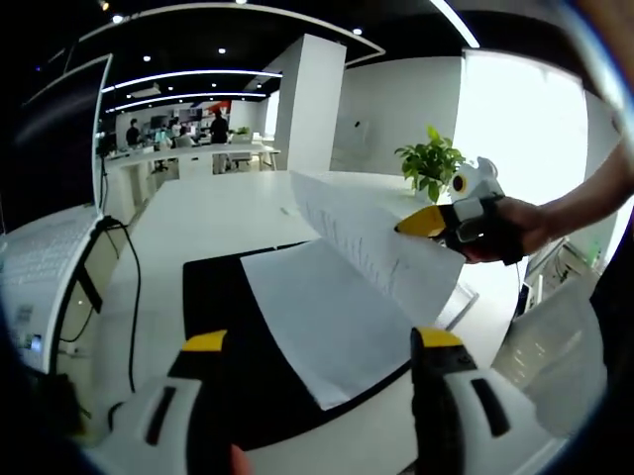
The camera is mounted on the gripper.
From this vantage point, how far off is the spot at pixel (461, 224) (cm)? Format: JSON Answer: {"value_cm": 17.2}
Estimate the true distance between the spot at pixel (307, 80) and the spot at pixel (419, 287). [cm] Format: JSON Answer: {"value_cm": 305.7}
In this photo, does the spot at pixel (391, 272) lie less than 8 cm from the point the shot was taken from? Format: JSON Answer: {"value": false}
